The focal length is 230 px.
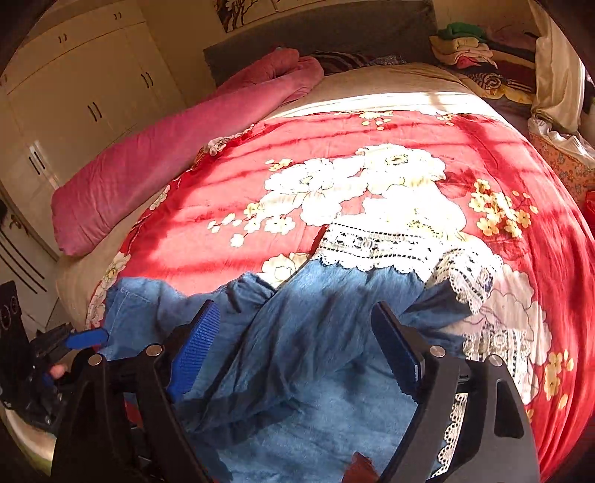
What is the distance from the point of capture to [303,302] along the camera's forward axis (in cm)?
18.2

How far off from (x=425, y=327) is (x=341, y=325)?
2.72 inches

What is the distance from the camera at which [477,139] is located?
31.0 centimetres

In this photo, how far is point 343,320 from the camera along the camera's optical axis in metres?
0.16

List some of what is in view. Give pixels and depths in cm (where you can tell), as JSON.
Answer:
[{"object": "wardrobe", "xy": [74, 93]}, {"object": "grey headboard", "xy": [327, 33]}, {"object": "rolled pink blanket", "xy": [167, 159], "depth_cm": 57.8}]

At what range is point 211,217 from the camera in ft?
1.20

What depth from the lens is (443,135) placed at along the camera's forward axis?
0.34 meters

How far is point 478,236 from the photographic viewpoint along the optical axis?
0.651ft

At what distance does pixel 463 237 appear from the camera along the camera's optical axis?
0.20 metres

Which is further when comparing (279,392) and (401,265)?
(401,265)

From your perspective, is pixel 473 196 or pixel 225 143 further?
pixel 225 143

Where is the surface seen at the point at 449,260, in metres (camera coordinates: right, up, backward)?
(0.140, -0.014, -0.173)

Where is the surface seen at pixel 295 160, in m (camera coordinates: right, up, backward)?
(0.001, 0.157, -0.408)

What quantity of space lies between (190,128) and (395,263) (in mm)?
699

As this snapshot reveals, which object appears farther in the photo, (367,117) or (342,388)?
(367,117)

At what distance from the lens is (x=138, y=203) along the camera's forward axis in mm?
582

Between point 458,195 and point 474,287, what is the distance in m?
0.16

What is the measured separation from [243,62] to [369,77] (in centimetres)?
137.9
